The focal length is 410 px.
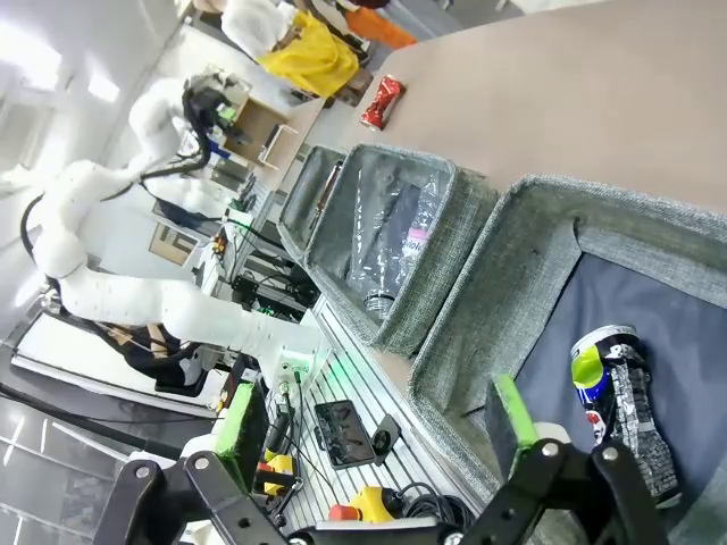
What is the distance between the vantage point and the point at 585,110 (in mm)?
386

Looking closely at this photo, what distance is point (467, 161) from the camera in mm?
547

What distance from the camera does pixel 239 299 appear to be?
2479mm

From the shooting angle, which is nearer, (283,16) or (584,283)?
(584,283)

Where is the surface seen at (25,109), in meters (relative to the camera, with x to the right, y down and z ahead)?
(-2.693, -1.361, 2.280)

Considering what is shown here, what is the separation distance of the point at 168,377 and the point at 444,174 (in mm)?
2787

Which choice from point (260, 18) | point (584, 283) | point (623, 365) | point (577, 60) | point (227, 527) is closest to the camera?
point (227, 527)

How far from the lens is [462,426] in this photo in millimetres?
347

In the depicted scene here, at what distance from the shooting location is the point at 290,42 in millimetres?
2195

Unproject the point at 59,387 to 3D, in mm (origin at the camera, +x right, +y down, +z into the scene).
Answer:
(-2655, 933, 2830)

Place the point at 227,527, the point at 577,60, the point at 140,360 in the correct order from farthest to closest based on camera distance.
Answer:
the point at 140,360 > the point at 577,60 > the point at 227,527

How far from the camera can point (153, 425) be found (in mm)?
3168

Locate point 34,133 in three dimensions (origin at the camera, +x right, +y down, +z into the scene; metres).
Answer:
(-2.801, -1.252, 2.550)

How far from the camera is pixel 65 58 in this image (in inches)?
95.99

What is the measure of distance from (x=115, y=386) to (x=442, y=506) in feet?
11.489

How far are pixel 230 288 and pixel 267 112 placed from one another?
1166 millimetres

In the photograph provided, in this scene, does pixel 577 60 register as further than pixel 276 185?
No

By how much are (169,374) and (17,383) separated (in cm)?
169.4

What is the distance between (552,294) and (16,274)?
4.362 meters

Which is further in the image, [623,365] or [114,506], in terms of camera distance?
[623,365]

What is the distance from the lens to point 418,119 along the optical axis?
0.722m

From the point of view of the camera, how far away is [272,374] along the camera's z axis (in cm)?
100.8

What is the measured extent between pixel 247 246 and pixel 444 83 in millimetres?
1827
